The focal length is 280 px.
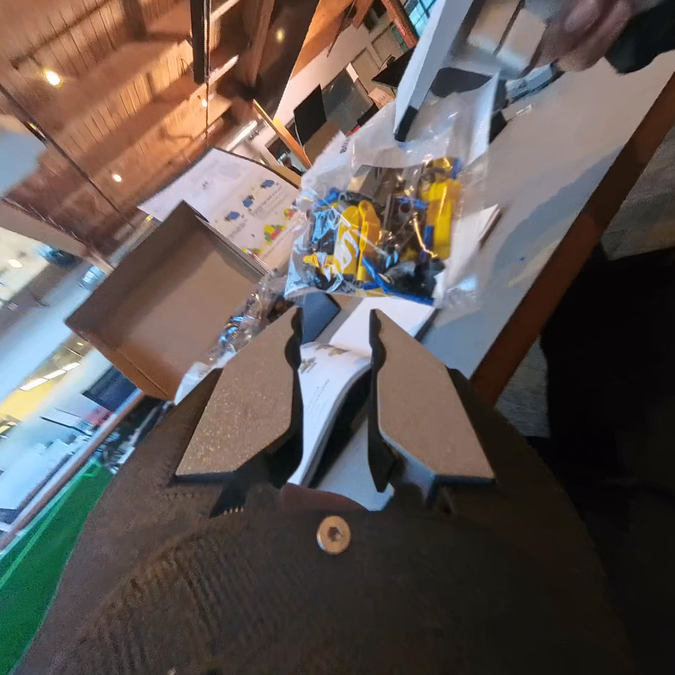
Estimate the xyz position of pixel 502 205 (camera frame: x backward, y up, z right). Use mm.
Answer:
(-285, 133, 166)

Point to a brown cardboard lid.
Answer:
(171, 303)

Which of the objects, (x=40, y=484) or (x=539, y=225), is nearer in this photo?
(x=539, y=225)

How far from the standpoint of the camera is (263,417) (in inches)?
3.01

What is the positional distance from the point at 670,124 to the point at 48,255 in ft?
23.446

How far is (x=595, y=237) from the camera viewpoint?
20.7 cm

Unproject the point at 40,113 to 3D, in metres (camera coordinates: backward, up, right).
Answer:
(-3.223, 2.551, -3.375)

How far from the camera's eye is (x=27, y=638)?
0.193 m

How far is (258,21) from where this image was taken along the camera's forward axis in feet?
14.985

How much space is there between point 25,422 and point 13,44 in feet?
14.145

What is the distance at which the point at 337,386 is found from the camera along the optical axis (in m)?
0.209

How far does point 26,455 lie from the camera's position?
3567mm

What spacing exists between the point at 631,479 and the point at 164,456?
234 mm

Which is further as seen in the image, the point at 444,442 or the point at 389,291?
the point at 389,291

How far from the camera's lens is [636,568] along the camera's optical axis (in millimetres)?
137

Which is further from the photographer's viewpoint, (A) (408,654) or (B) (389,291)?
(B) (389,291)

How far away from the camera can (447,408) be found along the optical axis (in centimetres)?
7.9

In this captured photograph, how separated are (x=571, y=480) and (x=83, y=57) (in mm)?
5346
